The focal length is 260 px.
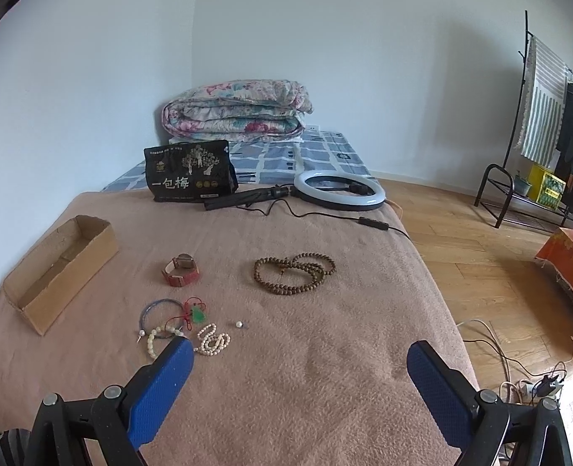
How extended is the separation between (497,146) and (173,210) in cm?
228.5

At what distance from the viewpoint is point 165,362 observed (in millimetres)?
83

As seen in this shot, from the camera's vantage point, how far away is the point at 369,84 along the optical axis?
1.446 metres

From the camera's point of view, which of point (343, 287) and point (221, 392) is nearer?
point (221, 392)

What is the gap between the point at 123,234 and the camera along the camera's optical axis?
502mm

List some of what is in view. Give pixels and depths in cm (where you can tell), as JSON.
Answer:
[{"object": "blue bangle", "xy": [161, 313]}, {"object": "loose pearl", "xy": [238, 324], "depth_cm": 31.9}, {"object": "red-strapped watch", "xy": [182, 271], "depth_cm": 40.9}, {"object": "clothes rack", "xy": [525, 59]}, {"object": "green pendant", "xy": [195, 314], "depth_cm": 33.1}, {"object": "empty cardboard box", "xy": [61, 266]}]

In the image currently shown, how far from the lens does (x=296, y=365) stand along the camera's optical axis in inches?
10.83

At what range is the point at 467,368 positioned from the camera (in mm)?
258

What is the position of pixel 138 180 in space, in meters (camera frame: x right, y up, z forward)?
(-0.529, 0.201, 0.809)

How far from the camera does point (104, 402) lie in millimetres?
54

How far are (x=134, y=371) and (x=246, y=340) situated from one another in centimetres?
15.6

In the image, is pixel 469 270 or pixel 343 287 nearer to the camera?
pixel 343 287

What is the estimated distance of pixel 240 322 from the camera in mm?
322

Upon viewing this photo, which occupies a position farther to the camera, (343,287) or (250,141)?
(250,141)

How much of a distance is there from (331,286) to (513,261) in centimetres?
131.9

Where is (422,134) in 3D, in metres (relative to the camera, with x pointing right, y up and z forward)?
(0.962, 0.743, 1.580)

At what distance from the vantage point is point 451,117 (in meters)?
1.477

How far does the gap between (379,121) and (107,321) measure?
179.9 cm
